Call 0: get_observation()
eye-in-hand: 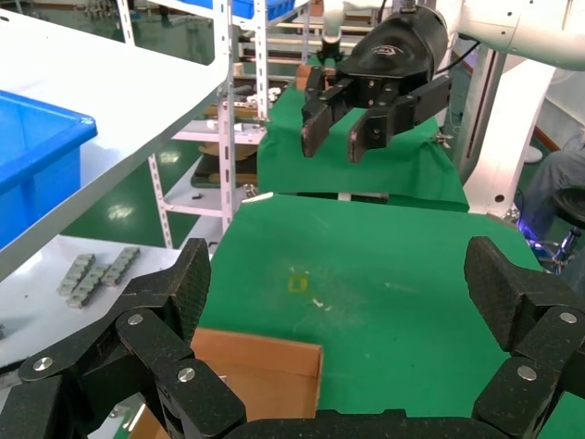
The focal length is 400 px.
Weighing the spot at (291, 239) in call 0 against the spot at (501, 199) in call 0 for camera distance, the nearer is the spot at (291, 239) in call 0.
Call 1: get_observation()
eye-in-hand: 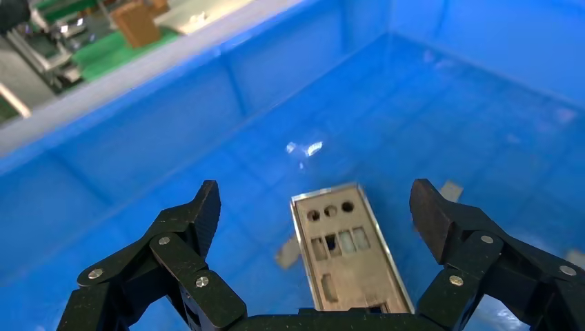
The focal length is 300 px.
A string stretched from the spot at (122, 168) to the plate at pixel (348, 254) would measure one hundred sixty-four millimetres.
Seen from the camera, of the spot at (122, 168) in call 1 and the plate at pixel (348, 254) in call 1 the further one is the spot at (122, 168) in call 1.
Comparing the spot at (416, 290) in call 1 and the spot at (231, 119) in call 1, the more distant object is the spot at (231, 119) in call 1.
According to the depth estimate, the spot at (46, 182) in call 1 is one hundred eighty-one millimetres from the camera.
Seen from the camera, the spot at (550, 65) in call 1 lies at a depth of two hundred twenty-six millimetres.
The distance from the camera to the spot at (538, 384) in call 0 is seventy-nine millimetres.
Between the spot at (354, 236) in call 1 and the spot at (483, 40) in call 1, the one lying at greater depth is the spot at (483, 40) in call 1.
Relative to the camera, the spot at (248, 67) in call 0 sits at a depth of two thousand one hundred thirty-four millimetres.
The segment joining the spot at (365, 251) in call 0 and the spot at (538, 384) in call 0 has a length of six hundred eighty-six millimetres.
